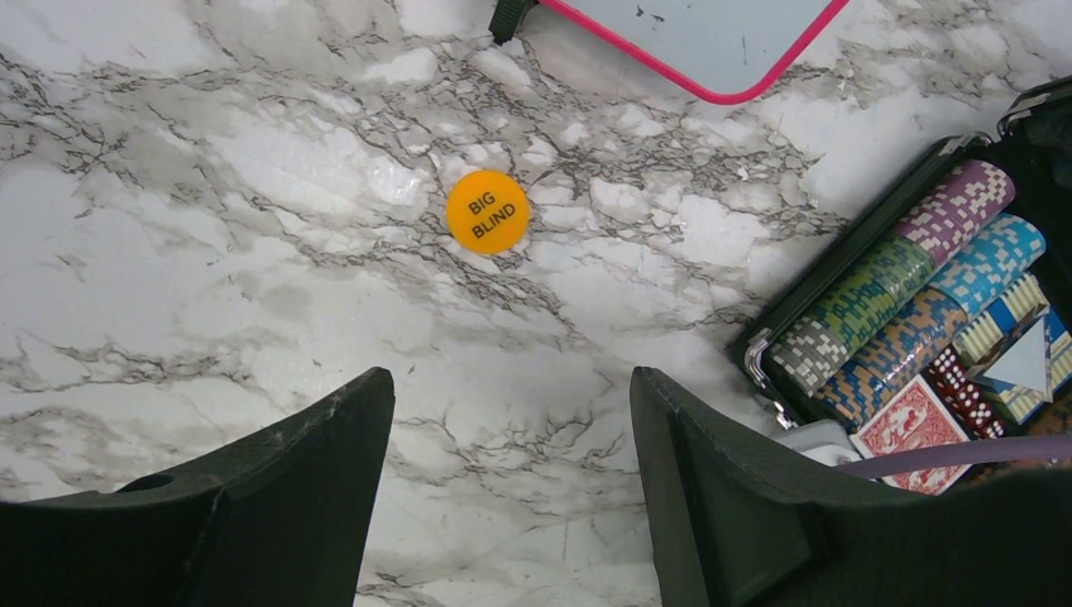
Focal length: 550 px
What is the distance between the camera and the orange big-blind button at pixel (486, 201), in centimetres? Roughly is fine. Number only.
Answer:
32
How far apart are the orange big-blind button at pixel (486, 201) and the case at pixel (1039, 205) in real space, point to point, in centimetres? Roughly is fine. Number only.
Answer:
34
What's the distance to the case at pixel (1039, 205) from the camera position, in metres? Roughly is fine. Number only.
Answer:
0.34
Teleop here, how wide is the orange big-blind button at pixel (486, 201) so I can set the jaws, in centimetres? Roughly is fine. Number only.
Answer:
5
